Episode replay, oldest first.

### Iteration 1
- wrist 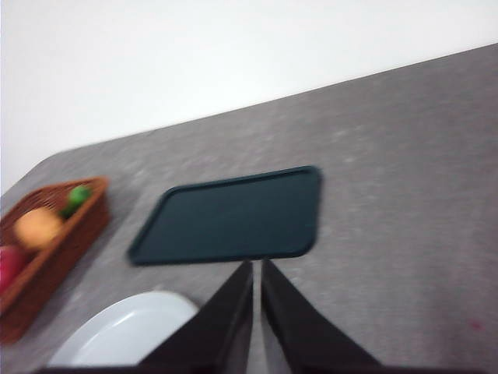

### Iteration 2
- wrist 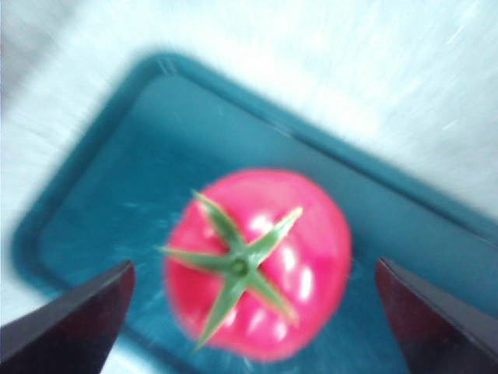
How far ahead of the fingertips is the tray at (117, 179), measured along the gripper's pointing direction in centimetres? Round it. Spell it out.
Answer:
Eight centimetres.
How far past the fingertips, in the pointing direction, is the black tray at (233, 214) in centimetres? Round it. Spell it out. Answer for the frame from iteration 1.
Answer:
Thirty-three centimetres.
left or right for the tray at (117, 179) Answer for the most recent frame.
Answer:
Left.
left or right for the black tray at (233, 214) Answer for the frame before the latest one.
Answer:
Left.
